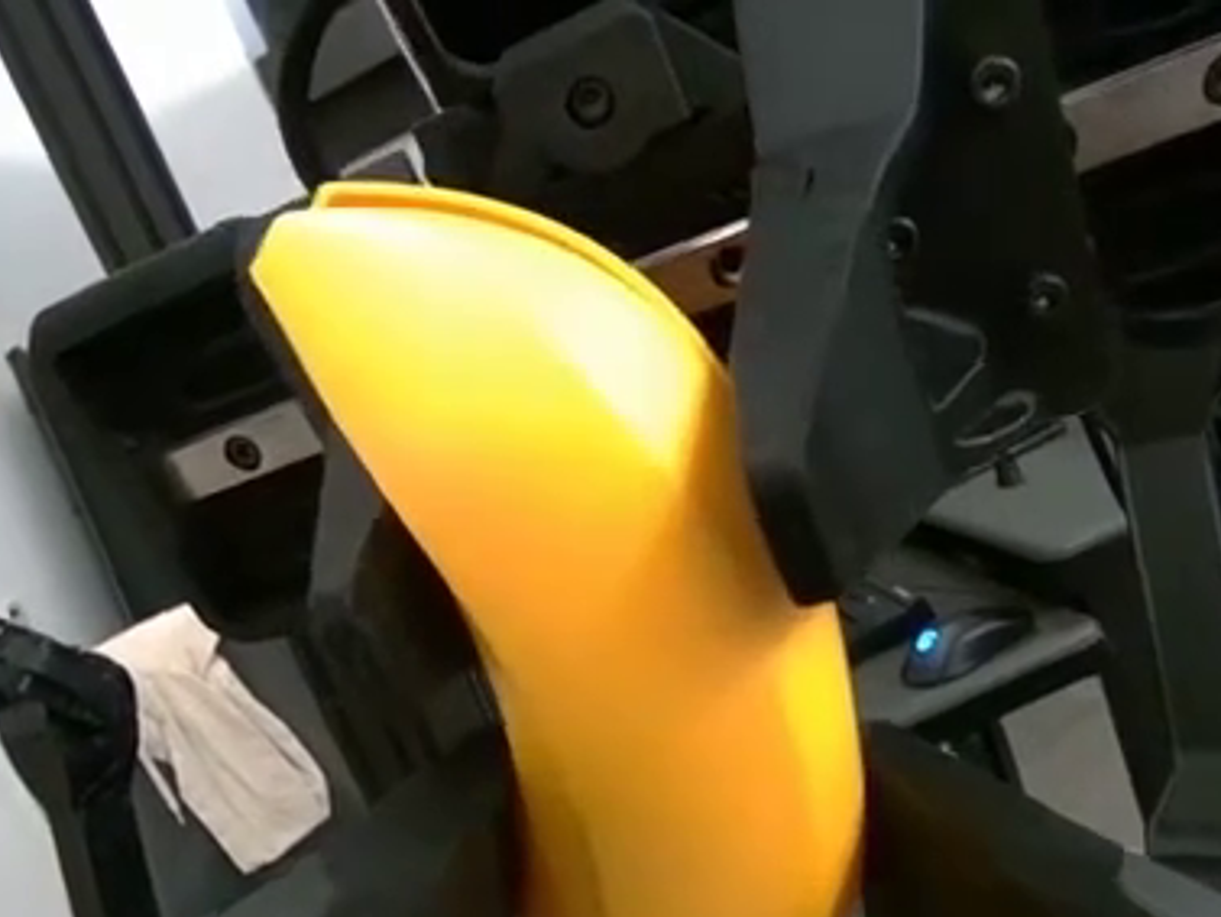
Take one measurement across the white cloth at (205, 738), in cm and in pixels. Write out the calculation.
True size ≈ 19.9 cm
Opposite edges: (152, 782), (253, 700)
Size in pixels = √((253 − 152)² + (782 − 700)²) = 130 px
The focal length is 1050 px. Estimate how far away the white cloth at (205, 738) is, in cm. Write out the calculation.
Depth = focal length × true size ÷ size in pixels = 1050 × 19.9 ÷ 130 = 160.7 cm
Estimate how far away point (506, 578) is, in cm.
8.2
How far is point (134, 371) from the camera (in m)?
0.164
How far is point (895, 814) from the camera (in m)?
0.091
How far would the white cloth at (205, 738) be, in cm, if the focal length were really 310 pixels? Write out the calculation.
Depth = focal length × true size ÷ size in pixels = 310 × 19.9 ÷ 130 = 47.5 cm
